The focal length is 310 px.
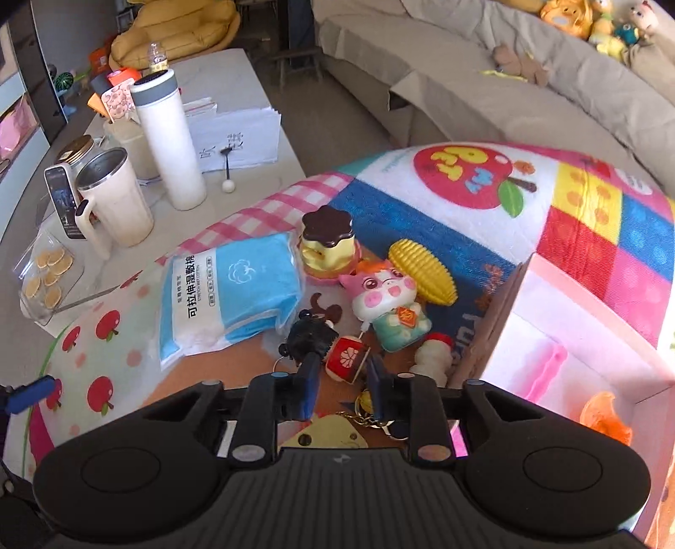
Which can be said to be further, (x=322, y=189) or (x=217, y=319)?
(x=322, y=189)

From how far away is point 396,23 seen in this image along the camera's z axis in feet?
4.000

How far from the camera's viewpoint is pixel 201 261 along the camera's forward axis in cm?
20.4

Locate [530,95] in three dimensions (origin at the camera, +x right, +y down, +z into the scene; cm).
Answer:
(62.3, -62.7, 75.8)

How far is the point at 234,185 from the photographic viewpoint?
1.566 ft

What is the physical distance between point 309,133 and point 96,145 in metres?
1.027

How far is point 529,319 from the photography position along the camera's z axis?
218 mm

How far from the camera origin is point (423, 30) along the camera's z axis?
1140 mm

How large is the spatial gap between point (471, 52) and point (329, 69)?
2.909ft

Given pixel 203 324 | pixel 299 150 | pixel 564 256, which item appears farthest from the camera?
pixel 299 150

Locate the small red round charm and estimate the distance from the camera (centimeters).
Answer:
(347, 358), 19.5 centimeters

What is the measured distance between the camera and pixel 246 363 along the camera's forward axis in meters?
0.216

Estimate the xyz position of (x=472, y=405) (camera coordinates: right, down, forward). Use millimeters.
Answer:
(36, 33, 76)

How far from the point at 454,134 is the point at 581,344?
78.5 cm

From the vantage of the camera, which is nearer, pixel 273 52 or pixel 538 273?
pixel 538 273

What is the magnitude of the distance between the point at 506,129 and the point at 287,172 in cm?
53.3

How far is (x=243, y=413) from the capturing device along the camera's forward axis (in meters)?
0.071

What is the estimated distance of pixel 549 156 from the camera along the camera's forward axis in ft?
1.084
